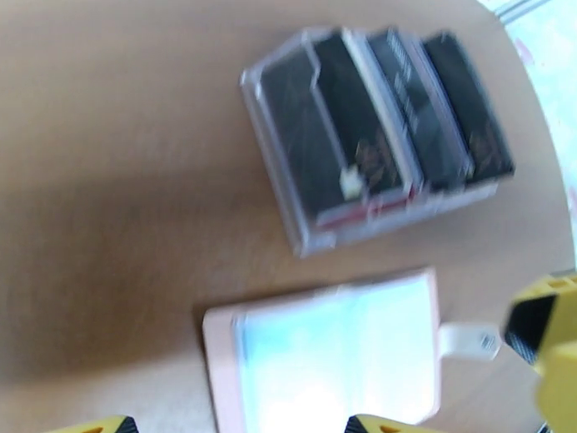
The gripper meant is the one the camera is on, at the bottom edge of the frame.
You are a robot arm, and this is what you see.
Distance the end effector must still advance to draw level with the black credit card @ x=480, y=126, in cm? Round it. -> Looks like 10 centimetres.
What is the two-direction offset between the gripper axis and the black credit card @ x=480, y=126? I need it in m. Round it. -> It's 0.13 metres right and 0.08 metres up in the gripper's frame.
